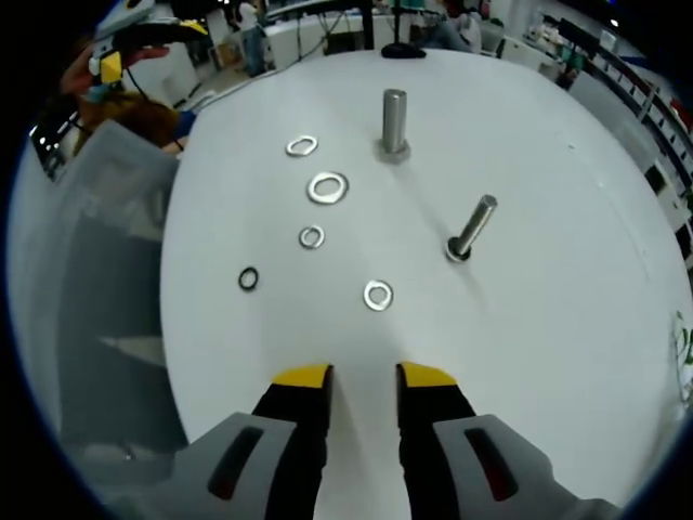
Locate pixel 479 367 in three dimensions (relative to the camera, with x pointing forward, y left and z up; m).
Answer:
(0.120, -0.079, -0.066)

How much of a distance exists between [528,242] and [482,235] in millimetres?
48

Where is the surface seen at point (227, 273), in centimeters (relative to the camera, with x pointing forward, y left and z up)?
(16.1, 9.9, -0.8)

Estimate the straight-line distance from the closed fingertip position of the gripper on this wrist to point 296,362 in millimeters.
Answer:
41

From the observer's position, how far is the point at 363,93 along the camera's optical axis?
26.3 cm

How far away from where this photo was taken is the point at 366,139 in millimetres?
212

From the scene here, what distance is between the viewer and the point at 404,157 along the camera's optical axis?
19.2cm

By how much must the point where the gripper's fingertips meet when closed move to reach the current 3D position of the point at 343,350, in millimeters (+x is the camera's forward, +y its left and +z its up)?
(7, 11, 9)

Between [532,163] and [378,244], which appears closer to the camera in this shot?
[378,244]

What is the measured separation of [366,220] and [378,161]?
0.220 feet

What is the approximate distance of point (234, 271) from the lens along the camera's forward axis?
0.528 ft

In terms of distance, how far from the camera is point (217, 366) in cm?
13.1

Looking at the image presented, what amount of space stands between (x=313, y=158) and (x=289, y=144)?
0.044 meters

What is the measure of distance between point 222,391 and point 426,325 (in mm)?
147

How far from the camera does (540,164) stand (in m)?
0.191

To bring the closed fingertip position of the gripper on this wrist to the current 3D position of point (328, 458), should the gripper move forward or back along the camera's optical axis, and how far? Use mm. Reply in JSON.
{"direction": "back", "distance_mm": 22}

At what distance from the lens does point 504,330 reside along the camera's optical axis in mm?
127

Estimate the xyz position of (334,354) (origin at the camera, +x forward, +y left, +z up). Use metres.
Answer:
(0.132, 0.012, -0.055)

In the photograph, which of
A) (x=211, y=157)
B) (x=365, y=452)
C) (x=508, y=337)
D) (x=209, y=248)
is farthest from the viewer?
(x=211, y=157)

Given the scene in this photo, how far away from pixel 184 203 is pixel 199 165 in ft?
0.218

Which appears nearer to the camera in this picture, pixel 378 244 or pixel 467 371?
pixel 467 371

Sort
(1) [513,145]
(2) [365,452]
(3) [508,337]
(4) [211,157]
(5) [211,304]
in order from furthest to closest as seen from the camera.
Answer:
(4) [211,157]
(1) [513,145]
(5) [211,304]
(3) [508,337]
(2) [365,452]

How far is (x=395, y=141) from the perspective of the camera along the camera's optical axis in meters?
0.175

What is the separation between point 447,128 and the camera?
0.710ft

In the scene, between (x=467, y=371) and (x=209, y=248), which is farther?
(x=209, y=248)

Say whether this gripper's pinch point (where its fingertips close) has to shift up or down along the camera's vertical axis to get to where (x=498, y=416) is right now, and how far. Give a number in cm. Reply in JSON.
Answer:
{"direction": "down", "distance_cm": 3.8}

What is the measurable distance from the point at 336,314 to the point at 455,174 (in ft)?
0.518
